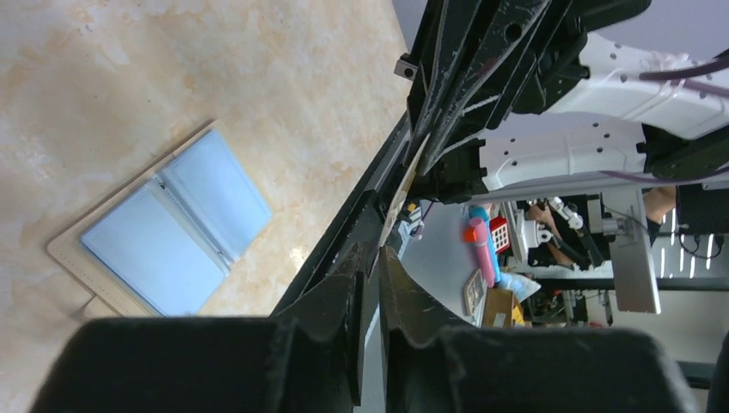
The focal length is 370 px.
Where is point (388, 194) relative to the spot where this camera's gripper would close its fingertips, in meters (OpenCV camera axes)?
(0.028, -0.039, 0.444)

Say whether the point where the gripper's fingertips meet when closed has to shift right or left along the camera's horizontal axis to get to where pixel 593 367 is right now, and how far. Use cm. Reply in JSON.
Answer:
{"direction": "right", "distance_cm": 1.9}

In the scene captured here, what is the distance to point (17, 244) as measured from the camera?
202 mm

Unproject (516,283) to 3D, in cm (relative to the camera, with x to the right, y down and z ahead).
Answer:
(138.3, 73.0, 351.6)

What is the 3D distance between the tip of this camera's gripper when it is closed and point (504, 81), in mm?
136

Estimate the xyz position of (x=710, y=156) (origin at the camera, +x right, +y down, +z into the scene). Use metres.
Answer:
(0.362, -0.054, 0.391)

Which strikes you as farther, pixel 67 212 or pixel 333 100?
pixel 333 100

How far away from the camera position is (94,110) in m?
0.24

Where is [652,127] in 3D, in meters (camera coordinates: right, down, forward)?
(0.333, -0.093, 0.435)

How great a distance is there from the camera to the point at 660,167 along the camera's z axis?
42.7 cm

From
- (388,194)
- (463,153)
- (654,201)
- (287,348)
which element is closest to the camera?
(287,348)

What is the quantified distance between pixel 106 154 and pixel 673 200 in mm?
1172

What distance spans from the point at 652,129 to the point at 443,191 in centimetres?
26.7

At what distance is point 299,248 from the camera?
40.3 cm

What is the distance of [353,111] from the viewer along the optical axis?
53.3cm

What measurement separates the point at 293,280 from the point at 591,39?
1.194ft

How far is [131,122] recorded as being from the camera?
260 mm

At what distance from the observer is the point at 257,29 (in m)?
0.38

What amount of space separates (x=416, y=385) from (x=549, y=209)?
1.61 meters

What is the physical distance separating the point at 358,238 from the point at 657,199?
0.89m

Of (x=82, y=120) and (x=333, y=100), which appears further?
(x=333, y=100)

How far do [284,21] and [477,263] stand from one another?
804 mm

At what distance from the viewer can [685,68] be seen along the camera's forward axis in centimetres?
34.6

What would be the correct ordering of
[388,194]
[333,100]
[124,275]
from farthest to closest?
1. [388,194]
2. [333,100]
3. [124,275]

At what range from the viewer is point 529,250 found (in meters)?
1.74

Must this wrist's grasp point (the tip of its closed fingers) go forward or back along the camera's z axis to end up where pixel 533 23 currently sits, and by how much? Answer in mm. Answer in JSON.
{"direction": "forward", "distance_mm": 43}

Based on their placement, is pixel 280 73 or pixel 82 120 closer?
pixel 82 120
